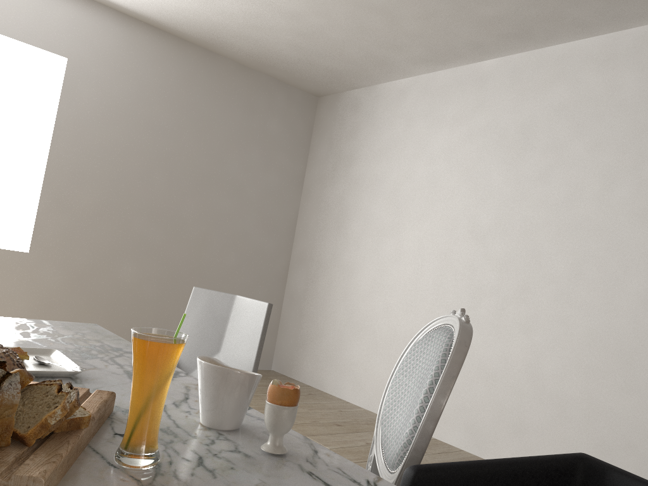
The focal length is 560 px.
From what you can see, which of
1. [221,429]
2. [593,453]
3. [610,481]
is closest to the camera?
[221,429]

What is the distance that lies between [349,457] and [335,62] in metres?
2.67

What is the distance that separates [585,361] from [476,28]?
189 centimetres

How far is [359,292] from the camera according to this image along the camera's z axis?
13.4 feet

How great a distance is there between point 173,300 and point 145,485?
11.9 ft

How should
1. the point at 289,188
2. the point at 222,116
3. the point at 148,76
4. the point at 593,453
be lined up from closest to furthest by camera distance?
the point at 593,453, the point at 148,76, the point at 222,116, the point at 289,188

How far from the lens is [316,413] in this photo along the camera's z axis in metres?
3.50

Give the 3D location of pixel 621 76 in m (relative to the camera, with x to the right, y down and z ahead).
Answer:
(1.53, -0.86, 2.89)

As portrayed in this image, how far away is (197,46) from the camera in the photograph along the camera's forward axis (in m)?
4.14

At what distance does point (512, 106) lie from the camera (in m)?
3.36

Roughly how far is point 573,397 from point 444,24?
6.98 feet

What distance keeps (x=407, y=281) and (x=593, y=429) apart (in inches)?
56.6

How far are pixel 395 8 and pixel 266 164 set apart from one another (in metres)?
1.83

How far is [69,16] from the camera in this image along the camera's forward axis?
3.58m

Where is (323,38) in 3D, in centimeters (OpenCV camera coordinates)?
(0, -133, 365)

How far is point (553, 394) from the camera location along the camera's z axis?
9.46ft

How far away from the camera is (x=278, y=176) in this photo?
466cm

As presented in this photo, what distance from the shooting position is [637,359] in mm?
2612

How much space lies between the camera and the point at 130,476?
66 cm

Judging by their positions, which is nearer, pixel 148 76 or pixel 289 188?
pixel 148 76

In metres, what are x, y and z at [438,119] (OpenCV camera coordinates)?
(0.77, -0.83, 3.79)

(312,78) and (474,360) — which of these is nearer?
(474,360)
